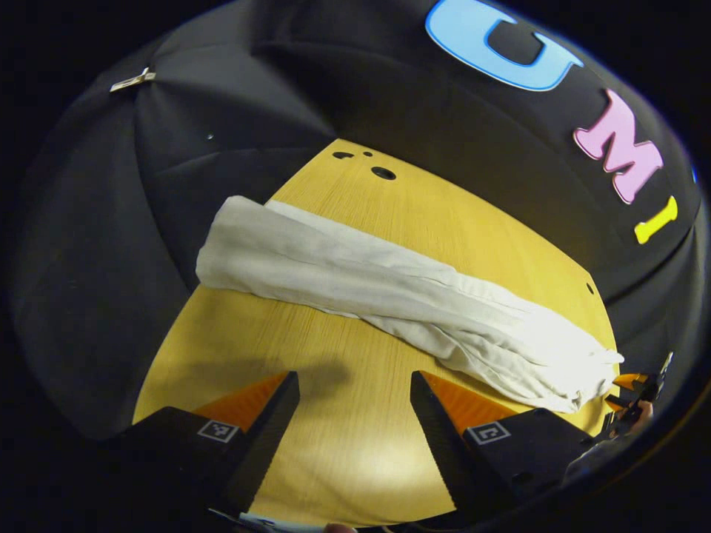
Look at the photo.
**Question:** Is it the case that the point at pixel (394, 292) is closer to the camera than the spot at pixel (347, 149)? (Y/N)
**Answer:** Y

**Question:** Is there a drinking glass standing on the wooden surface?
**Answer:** No, there's no drinking glass on the wooden surface.

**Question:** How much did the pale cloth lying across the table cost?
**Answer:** The photo can't tell me what the cloth cost.

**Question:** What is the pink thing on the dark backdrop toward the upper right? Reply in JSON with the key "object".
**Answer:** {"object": "a pink letter M"}

